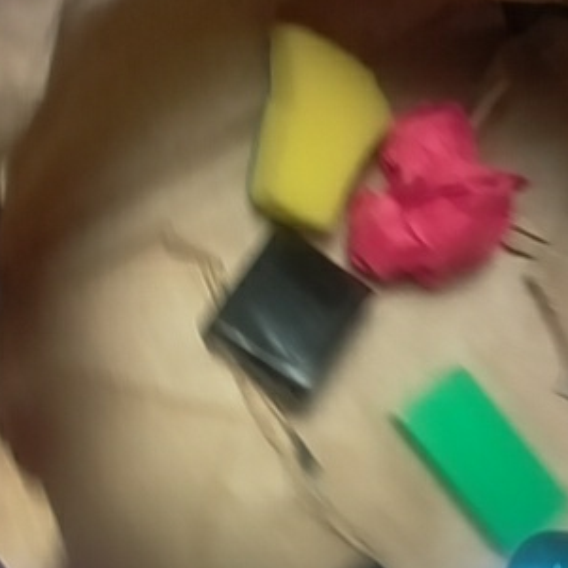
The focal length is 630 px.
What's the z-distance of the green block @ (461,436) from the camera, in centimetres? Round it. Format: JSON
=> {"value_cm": 21}
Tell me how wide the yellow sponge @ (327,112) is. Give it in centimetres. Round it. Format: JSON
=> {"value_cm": 4}
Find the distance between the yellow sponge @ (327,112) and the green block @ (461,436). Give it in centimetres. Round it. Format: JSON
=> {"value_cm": 12}
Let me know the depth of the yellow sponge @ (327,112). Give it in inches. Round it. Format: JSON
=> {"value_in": 8}
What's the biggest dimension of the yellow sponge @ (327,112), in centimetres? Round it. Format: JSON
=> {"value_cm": 6}
